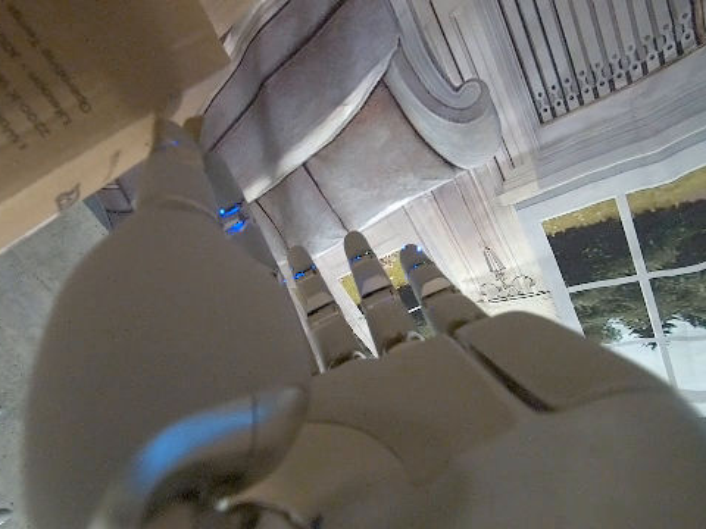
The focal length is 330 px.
Tell me: the surface at (583, 254) or the surface at (636, 28), which is nearer the camera? The surface at (636, 28)
Is the surface at (505, 209) nearer to the camera than the surface at (172, 96), or the other way round? The surface at (172, 96)
is the camera less than 100cm away from the surface at (559, 306) Yes
